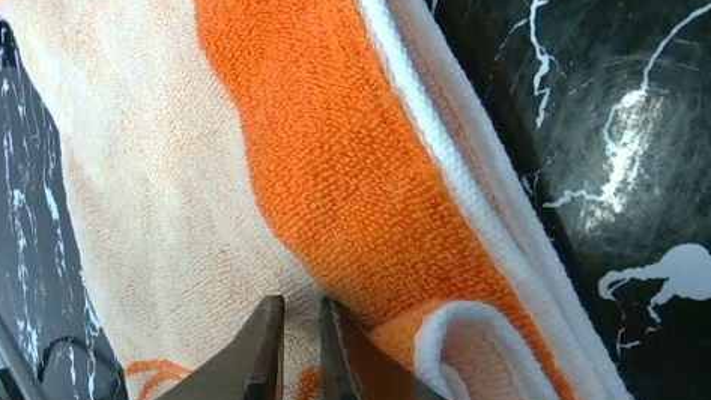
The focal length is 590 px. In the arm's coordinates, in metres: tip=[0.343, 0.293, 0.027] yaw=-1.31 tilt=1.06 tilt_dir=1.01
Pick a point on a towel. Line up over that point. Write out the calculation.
Towel: pixel (277, 131)
Going straight down, the gripper lands at: (303, 311)
Offset right in the picture ≈ -0.007 m
Offset up in the picture ≈ 0.044 m
Picture right, in the arm's axes = (cos(yaw), sin(yaw)) = (cos(-1.31), sin(-1.31)) = (0.258, -0.966)
Picture up, in the arm's axes = (-sin(yaw), cos(yaw)) = (0.966, 0.258)
Move = offset right × picture right + offset up × picture up = -0.007 × (0.258, -0.966) + 0.044 × (0.966, 0.258) = (0.041, 0.018) m
Target = tip + move = (0.343, 0.293) + (0.041, 0.018) = (0.384, 0.311) m
Distance to move = √(0.041² + 0.018²) = 0.045 m
Already lined up (within 0.02 m)? 0.045 ≥ 0.02, so no
